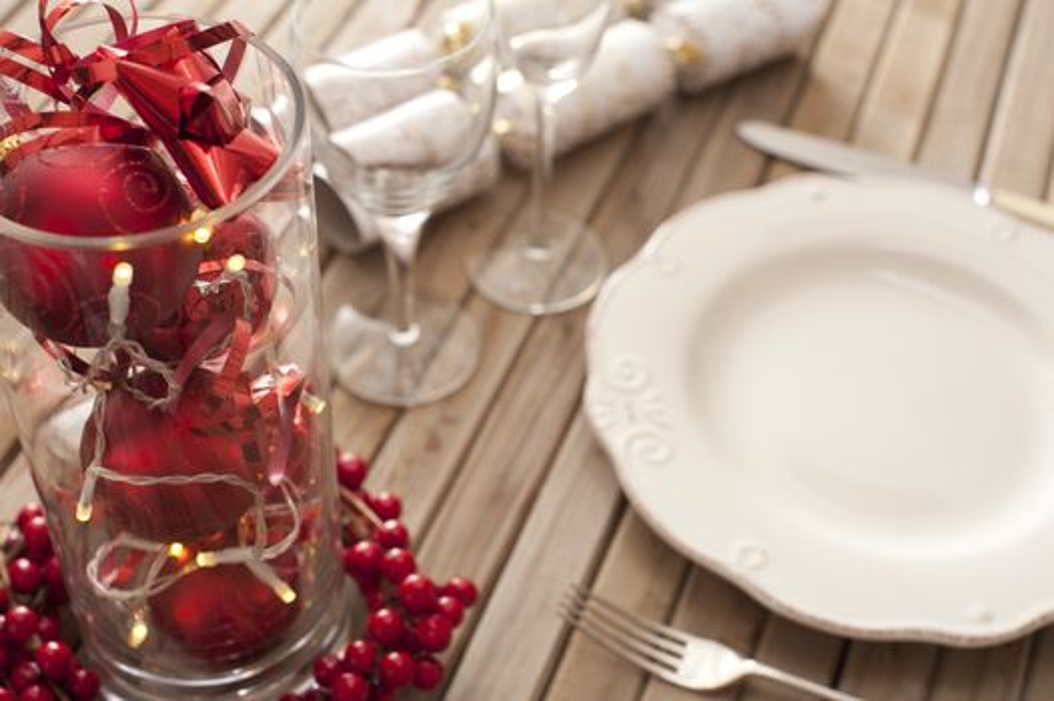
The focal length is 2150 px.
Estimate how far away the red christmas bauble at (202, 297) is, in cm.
73.2
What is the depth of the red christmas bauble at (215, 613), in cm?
82.3
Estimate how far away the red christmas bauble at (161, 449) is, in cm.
76.0
